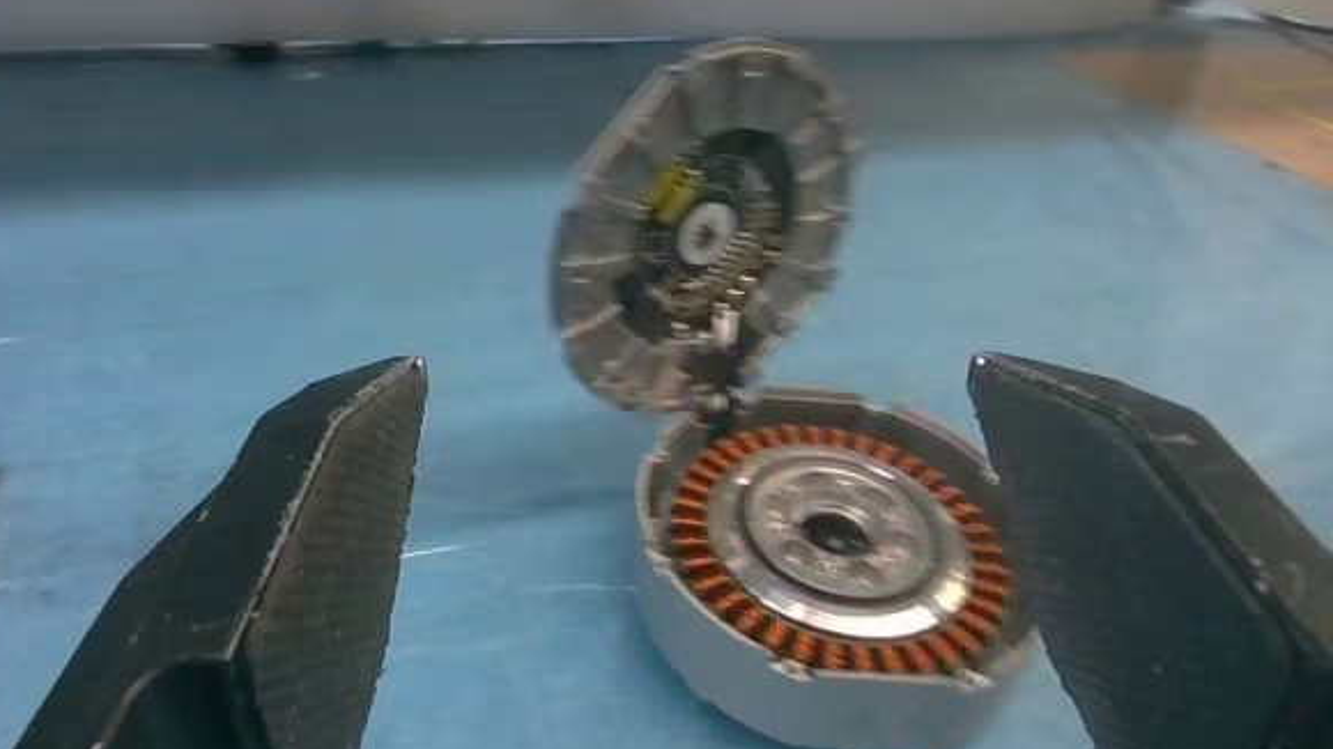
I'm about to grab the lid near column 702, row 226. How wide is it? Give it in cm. 9.4 cm.
